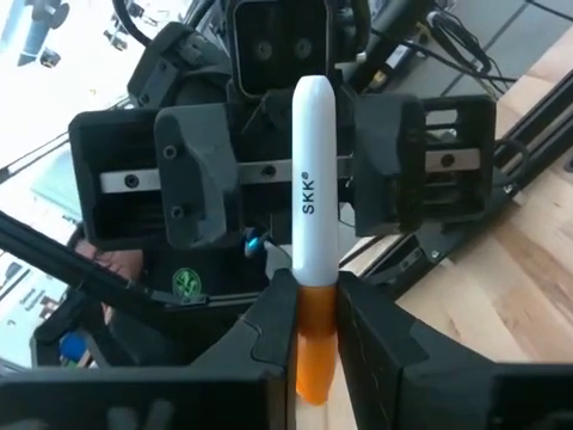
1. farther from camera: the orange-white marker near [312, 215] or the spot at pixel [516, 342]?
Looks like the spot at pixel [516, 342].
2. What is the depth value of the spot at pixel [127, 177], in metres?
Around 0.170 m.
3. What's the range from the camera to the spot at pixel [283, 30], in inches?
Estimated at 6.9 in.
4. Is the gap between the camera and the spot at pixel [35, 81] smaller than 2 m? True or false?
false
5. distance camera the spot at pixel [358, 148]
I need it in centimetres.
Depth: 16.1 cm.
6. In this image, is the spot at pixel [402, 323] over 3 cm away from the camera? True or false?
true
